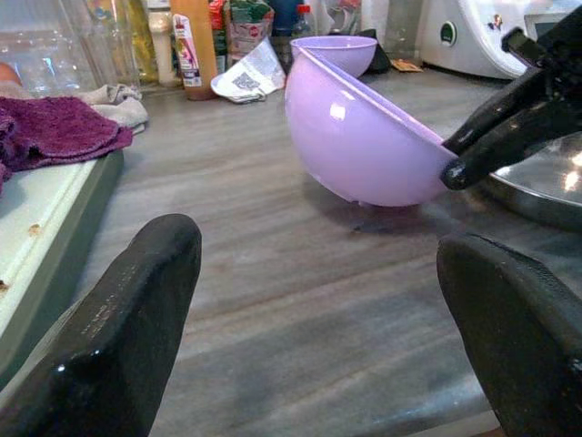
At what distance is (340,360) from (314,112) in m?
0.133

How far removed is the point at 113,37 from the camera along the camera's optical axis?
52.9 cm

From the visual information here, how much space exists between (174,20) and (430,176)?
17.20 inches

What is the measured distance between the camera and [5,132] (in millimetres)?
271

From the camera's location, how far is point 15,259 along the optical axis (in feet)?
0.646

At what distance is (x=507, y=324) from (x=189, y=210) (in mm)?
237

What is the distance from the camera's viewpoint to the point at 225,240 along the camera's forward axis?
241mm

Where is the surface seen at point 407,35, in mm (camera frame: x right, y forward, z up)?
(229, 727, 361)

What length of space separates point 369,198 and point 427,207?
2.49 inches

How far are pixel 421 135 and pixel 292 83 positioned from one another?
0.093 metres

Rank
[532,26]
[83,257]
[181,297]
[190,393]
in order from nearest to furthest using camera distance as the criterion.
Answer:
[181,297], [190,393], [83,257], [532,26]

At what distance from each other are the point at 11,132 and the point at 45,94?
1.064 ft

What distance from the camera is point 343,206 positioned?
0.895 ft

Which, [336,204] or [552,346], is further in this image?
[336,204]

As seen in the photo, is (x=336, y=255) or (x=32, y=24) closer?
(x=336, y=255)

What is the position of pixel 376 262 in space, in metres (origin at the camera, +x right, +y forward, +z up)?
(0.049, 0.217, -0.027)

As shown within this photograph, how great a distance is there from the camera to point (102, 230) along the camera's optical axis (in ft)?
0.841

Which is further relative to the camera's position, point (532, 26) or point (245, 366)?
point (532, 26)

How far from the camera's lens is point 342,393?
0.489 feet

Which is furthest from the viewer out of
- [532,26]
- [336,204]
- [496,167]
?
[532,26]

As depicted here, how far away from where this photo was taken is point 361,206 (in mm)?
272

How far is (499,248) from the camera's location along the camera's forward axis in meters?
0.081

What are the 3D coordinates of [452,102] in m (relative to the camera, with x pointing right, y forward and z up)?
(0.215, 0.491, 0.153)
